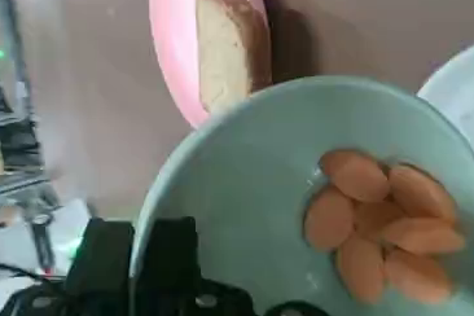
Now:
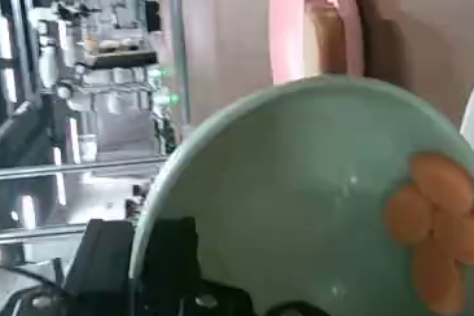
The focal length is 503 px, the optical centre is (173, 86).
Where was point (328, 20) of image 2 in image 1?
[248, 16]
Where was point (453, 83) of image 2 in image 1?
[372, 75]
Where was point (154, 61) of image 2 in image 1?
out of view
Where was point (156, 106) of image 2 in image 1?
out of view
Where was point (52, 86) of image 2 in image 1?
out of view
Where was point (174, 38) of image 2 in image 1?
out of view
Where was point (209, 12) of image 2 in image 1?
out of view
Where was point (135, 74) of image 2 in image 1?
out of view
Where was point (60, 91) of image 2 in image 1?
out of view
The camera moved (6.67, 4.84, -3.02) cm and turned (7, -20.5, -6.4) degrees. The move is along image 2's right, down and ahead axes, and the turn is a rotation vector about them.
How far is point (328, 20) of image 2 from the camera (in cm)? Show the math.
Same point in image 1: (248, 16)
Lens distortion: small
Corrected for the turn = (248, 16) rotated by (-7, 20.5, 6.4) degrees = (455, 94)
Shift in x = 455 - 328 = 127 px
Pixels from centre = 455 - 173 = 282 px
Depth = (focal length * move right - pixels from centre * move ahead) / shift = (503 * 6.67 - 282 * (-3.02)) / 127 = (3355.01 - (-851.64)) / 127 = 4206.65 / 127 = 33.1 cm
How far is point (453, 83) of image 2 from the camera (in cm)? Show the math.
Same point in image 1: (372, 75)
Lens distortion: small
Corrected for the turn = (372, 75) rotated by (-7, 20.5, 6.4) degrees = (626, 182)
Shift in x = 626 - 453 = 173 px
Pixels from centre = 626 - 173 = 453 px
Depth = (focal length * move right - pixels from centre * move ahead) / shift = (503 * 6.67 - 453 * (-3.02)) / 173 = (3355.01 - (-1368.06)) / 173 = 4723.07 / 173 = 27.3 cm
